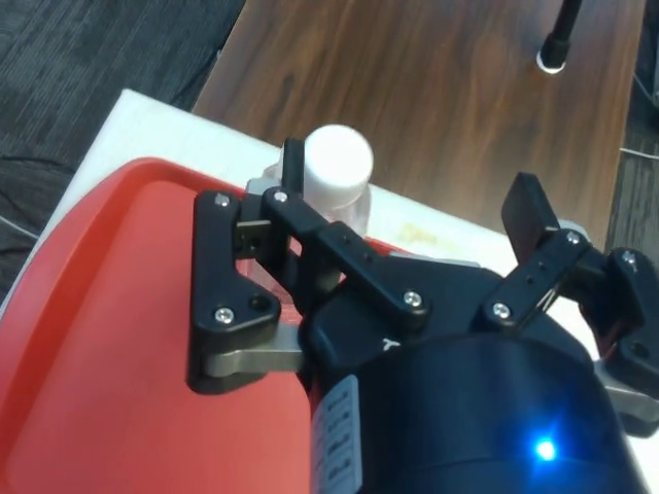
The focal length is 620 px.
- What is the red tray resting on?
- The red tray is resting on a white surface.
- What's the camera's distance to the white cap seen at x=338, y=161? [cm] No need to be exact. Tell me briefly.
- Close to 27 centimeters.
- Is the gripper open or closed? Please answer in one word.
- Open
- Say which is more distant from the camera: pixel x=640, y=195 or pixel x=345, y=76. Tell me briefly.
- It's pixel x=640, y=195.
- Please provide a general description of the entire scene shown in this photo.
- A black robotic gripper with a glowing blue light extends over a work area. Beneath and around it are a red surface with a raised rim, a clear container with a white top, and a white board. A brown wood-grain surface and a dark floor are visible in the background.
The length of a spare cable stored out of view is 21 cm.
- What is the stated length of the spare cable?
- The stated length of the spare cable is 21 cm.
